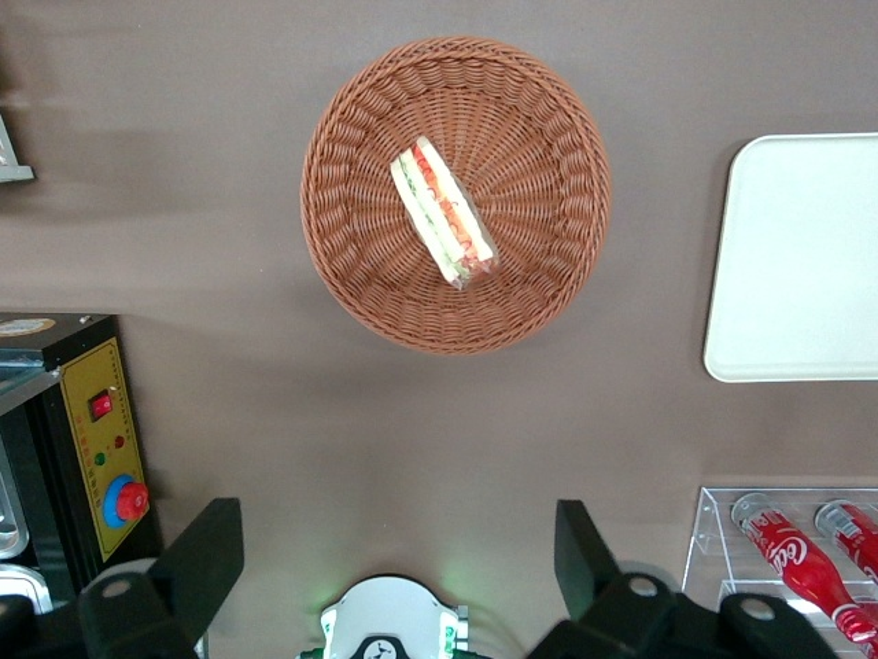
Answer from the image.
In gripper coordinates, the offset from the fingertips to the round reddish-brown woven wicker basket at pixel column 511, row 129 is 8.1cm to the right, 19.2cm up and 39.1cm forward.
